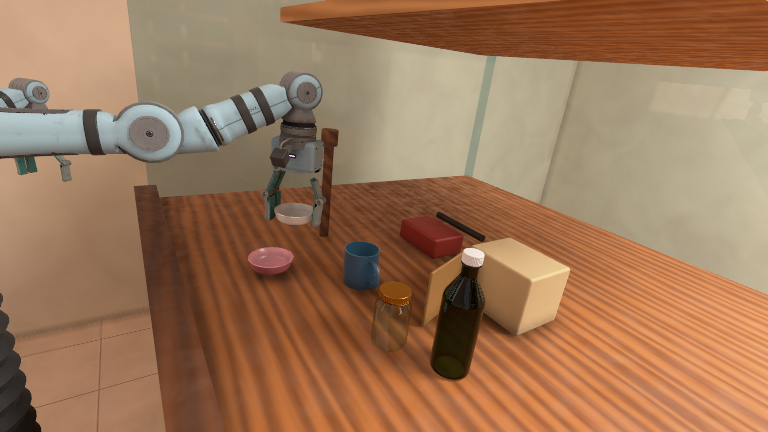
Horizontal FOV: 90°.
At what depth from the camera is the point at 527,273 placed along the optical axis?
73.3 centimetres

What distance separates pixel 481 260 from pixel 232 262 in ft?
1.973

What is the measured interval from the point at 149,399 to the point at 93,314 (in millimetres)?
709

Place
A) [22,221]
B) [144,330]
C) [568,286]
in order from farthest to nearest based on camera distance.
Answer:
[144,330] > [22,221] > [568,286]

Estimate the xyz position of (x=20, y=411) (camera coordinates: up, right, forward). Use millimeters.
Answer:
(-386, -718, 758)

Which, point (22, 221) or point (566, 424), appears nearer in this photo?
point (566, 424)

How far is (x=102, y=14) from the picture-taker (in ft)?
5.315

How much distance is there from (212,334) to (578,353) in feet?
2.215

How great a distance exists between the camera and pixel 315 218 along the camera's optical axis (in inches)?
28.65

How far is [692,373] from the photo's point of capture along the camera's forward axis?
71.5 centimetres

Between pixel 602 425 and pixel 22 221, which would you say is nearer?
pixel 602 425

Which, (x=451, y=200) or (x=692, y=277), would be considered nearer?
(x=692, y=277)

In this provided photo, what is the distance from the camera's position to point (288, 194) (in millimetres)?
1387

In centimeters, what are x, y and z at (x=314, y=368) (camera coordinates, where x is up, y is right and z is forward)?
(-24.7, -11.3, 62.2)

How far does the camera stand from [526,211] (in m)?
1.512

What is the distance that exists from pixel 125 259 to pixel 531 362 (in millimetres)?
2090

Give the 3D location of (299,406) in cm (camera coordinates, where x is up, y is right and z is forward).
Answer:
(-27.4, -12.1, 55.1)

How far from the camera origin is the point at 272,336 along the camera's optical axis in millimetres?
681

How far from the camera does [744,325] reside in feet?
2.935

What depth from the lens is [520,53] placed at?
4.317 ft

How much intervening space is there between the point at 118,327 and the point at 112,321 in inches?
2.84

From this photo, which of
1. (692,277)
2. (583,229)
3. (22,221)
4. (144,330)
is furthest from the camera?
(144,330)

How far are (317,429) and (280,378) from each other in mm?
109
